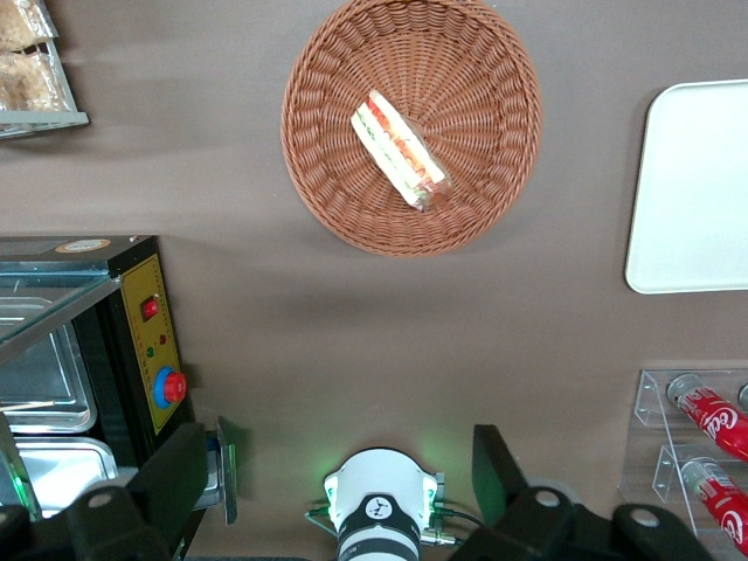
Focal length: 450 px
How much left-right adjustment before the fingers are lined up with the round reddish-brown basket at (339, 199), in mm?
33 millimeters left
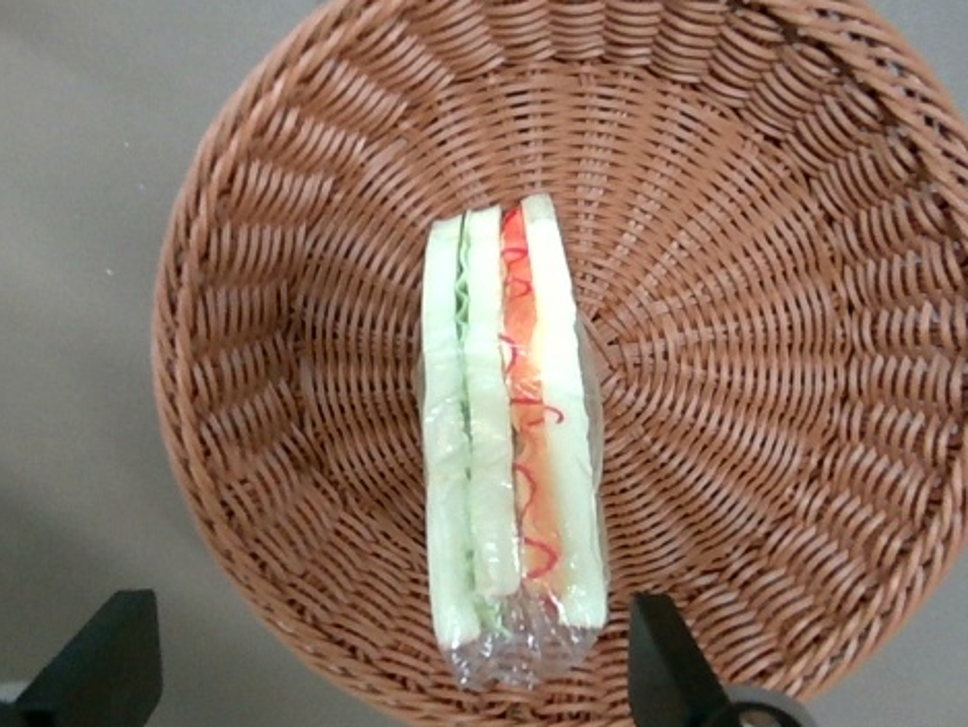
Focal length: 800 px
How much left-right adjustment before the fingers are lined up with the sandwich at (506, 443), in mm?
26 millimeters right
